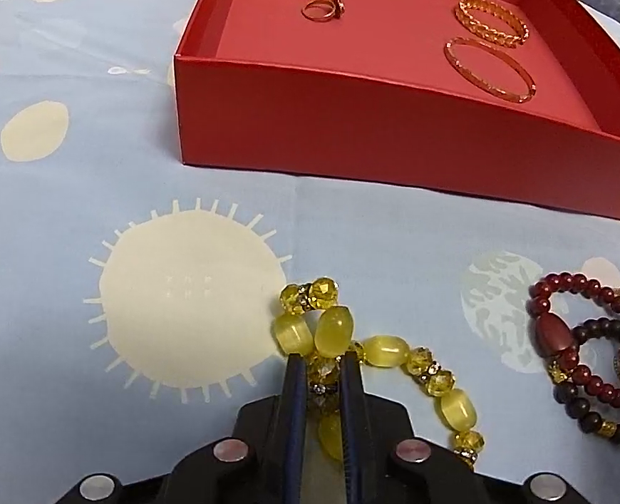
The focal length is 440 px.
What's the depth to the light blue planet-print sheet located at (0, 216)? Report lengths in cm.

About 13 centimeters.

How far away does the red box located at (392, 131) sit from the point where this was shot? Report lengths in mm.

The red box located at (392, 131) sits about 144 millimeters away.

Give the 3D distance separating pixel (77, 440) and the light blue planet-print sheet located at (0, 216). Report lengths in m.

0.09 meters

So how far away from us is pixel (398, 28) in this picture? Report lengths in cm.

Looks like 24 centimeters.

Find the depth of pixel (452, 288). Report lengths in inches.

About 6 inches.

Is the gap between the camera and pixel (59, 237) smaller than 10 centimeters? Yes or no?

no

